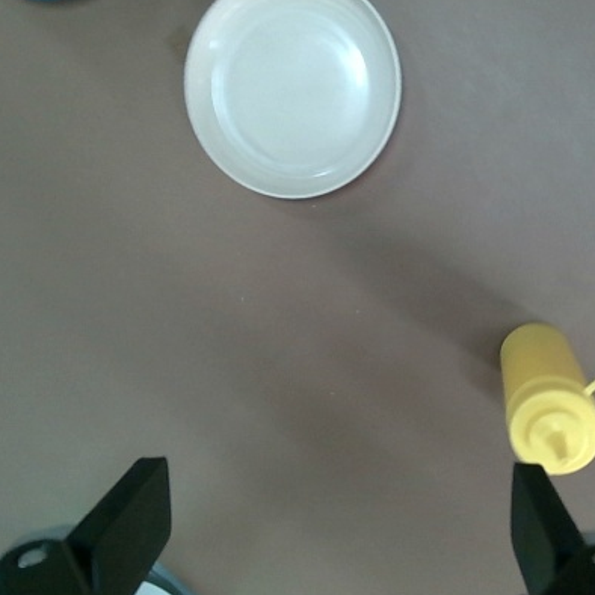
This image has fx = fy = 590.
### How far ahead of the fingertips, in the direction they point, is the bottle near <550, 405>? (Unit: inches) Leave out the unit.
8.6

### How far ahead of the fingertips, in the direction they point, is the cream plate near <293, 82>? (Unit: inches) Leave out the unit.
15.7

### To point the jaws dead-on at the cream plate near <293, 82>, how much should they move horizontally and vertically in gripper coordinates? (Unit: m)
left: 0.069, up: 0.182

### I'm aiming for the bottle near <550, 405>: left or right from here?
right

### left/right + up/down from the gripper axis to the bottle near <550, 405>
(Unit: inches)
right: 4.9, down: 2.4

